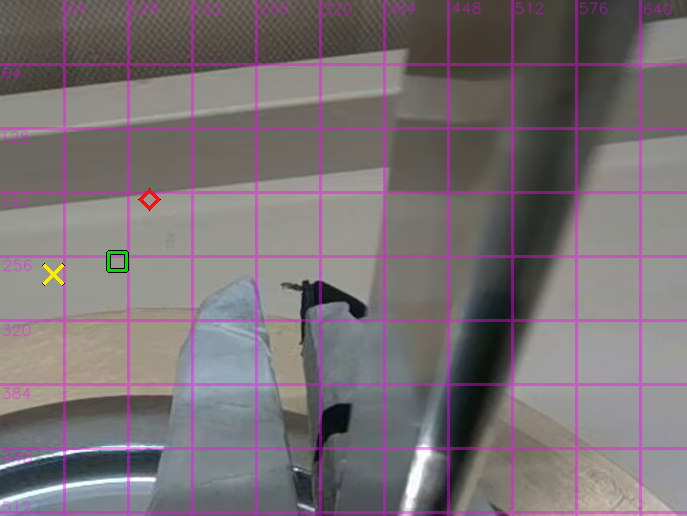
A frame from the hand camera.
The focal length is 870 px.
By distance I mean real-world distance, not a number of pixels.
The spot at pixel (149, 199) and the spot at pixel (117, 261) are 2.2 centimetres apart.
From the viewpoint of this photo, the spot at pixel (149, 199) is 24.4 centimetres away.
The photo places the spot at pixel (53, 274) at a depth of 22.9 centimetres.
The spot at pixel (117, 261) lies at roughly 23.3 centimetres from the camera.
